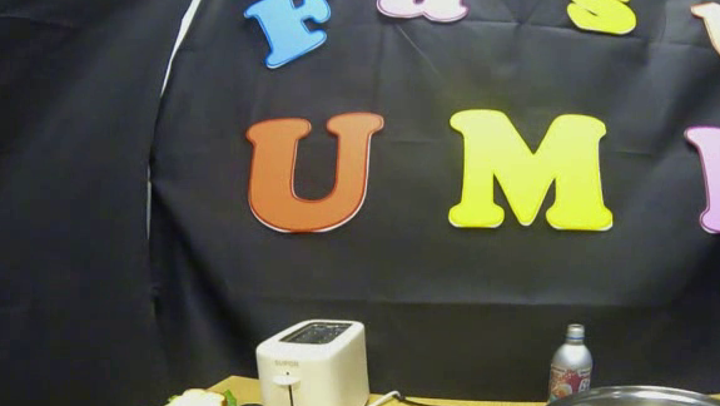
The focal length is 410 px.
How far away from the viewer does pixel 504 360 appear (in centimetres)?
69.3

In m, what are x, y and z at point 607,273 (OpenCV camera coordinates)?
(0.496, 0.143, 0.682)

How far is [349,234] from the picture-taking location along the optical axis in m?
0.832

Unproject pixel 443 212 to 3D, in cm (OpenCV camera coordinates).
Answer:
(16.9, 2.0, 80.5)

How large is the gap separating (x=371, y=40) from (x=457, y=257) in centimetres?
63.3

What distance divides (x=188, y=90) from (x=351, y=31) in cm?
45.2

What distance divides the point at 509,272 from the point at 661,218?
37.1 cm

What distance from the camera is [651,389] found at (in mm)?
316

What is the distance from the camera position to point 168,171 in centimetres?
95.5

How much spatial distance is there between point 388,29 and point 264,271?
71.2cm

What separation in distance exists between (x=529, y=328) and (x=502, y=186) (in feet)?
1.114

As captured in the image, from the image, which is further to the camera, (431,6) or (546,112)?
(431,6)

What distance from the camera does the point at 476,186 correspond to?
0.809 metres

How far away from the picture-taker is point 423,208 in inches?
32.07

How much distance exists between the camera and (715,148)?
0.661m

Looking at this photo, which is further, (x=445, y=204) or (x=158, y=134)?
(x=158, y=134)

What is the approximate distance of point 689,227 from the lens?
0.649m

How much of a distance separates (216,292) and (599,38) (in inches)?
45.49

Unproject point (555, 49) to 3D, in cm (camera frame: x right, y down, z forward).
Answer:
(43.2, -45.5, 83.5)

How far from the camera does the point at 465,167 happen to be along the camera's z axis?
2.699ft
